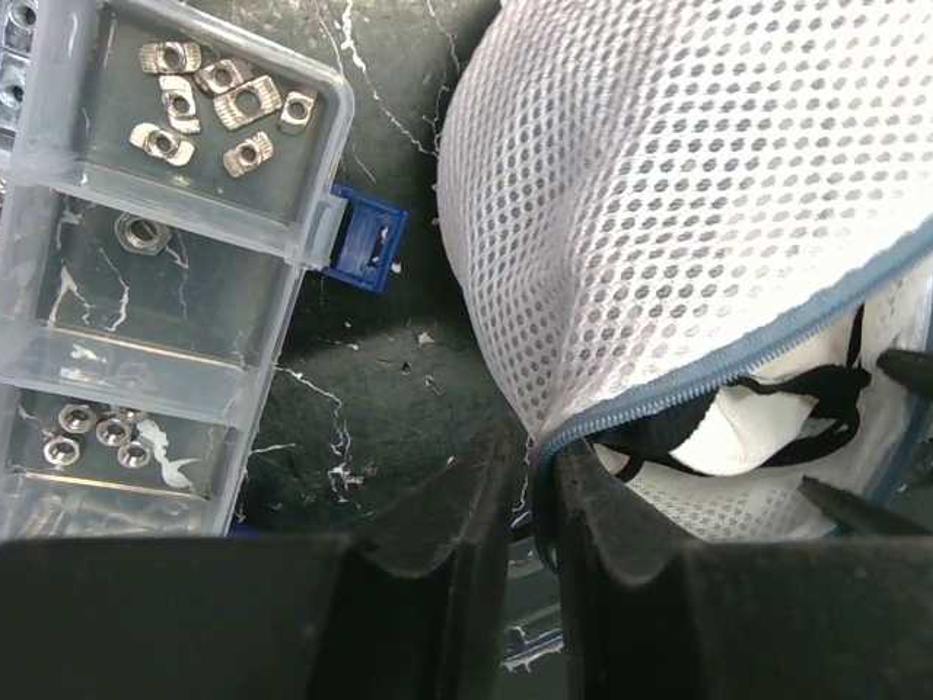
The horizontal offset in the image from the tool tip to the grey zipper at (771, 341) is 0.042m right.
